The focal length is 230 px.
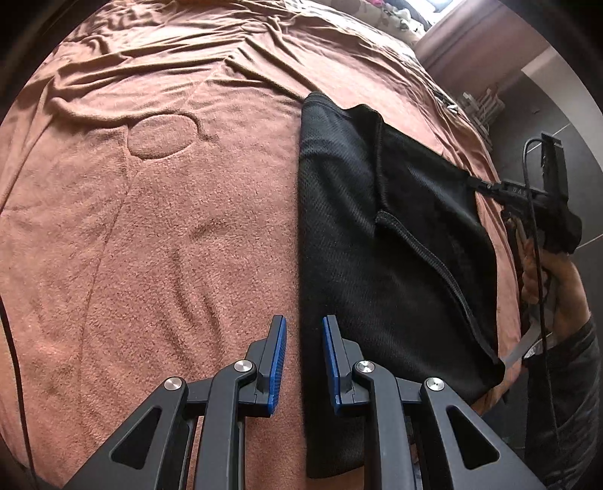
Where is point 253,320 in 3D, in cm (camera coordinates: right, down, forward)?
(-2.5, 3.0, 11.5)

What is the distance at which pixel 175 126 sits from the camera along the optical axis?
13.1 cm

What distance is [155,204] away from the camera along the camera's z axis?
0.111 m

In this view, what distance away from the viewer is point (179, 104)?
5.46 inches

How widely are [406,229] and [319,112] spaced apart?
0.126m

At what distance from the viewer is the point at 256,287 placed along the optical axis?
0.122 m

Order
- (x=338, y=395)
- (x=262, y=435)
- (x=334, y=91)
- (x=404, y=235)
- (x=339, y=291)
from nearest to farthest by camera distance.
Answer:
(x=338, y=395)
(x=262, y=435)
(x=339, y=291)
(x=404, y=235)
(x=334, y=91)

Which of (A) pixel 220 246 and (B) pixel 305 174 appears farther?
(B) pixel 305 174

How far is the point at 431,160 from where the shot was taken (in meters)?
0.200

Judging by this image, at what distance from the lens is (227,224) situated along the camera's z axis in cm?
12.7

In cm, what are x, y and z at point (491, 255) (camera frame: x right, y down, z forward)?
(18.8, -0.6, 17.5)

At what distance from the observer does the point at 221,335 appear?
0.104 m

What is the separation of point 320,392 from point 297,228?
0.323ft

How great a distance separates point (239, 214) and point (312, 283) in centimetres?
5.9

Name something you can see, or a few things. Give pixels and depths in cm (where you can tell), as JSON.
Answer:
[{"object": "brown bed cover", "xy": [151, 226], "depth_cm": 10.7}, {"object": "black mesh garment", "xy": [377, 245]}, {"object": "round dent", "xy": [162, 136], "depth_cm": 12.4}]

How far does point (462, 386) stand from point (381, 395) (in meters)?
0.167

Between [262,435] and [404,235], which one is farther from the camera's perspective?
[404,235]

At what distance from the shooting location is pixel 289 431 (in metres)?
0.100
